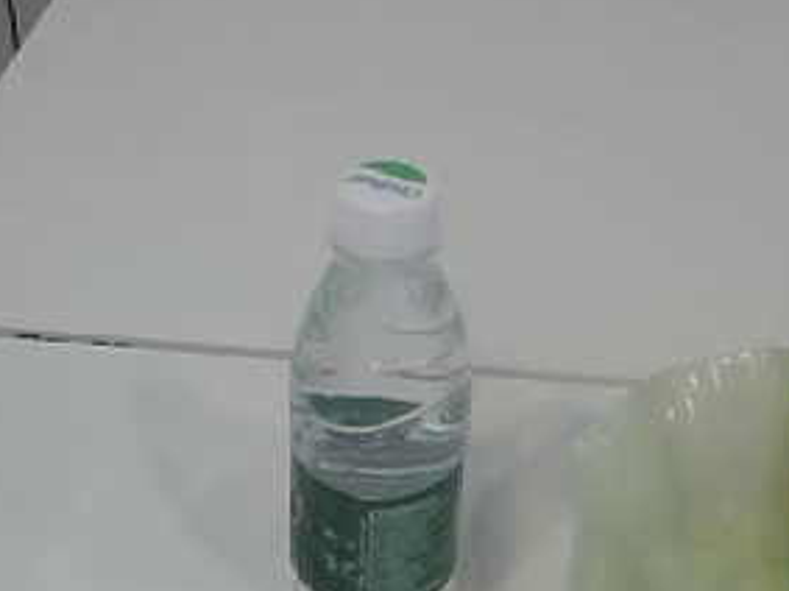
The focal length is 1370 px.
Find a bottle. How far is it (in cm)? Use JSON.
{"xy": [380, 455], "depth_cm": 41.7}
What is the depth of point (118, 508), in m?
0.53
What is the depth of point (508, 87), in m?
0.83
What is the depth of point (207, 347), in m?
0.61
